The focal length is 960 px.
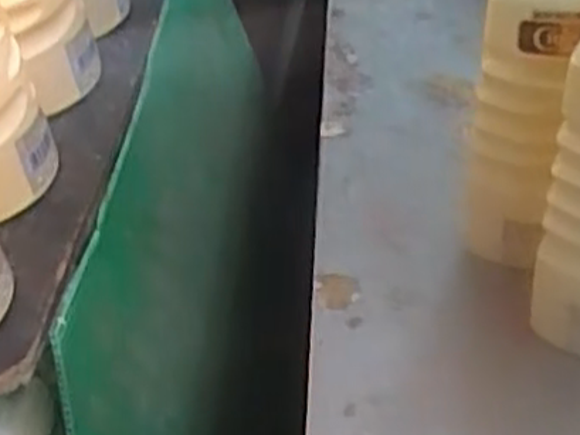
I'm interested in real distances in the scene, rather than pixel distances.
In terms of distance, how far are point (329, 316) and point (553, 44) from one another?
7.48 inches

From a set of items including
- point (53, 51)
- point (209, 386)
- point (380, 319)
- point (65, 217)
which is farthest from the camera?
point (209, 386)

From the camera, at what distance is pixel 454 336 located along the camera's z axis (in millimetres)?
525

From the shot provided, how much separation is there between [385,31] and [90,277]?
1.153 ft

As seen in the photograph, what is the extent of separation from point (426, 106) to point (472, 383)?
0.271m

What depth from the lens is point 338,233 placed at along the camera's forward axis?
605 mm

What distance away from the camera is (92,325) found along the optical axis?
0.573 m

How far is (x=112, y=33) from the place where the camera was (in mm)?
757

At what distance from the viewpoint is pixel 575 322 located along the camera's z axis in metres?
0.503

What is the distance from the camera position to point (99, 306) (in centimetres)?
58.2

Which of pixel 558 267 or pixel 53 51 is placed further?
pixel 53 51

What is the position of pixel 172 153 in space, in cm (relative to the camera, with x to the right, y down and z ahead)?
(-9.3, -5.0, 76.1)

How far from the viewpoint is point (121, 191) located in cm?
64.8

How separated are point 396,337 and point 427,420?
58 millimetres

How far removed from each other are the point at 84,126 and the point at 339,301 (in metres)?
0.255

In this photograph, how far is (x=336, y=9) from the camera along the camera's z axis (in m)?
0.816

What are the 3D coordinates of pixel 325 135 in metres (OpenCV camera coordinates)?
(0.025, -0.058, 0.678)

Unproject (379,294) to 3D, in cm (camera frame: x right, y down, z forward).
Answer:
(5.2, 4.5, 55.7)

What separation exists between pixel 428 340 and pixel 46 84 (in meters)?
0.333

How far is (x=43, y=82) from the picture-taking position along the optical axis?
0.677 meters

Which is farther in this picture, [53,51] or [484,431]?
[53,51]

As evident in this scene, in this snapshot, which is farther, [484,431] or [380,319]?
[380,319]

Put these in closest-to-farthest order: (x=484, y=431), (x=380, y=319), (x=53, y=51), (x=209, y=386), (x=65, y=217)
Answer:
1. (x=484, y=431)
2. (x=380, y=319)
3. (x=65, y=217)
4. (x=53, y=51)
5. (x=209, y=386)
